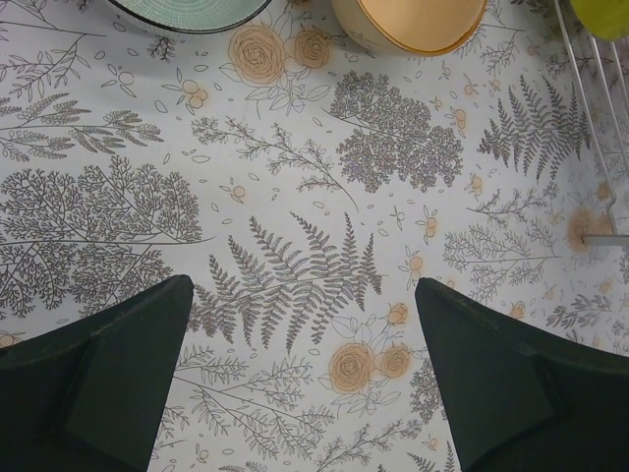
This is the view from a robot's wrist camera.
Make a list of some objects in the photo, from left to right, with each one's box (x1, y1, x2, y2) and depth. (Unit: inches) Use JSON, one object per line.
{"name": "orange bowl", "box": [332, 0, 486, 56], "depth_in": 10.7}
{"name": "white wire rack", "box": [554, 0, 629, 246], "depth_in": 16.3}

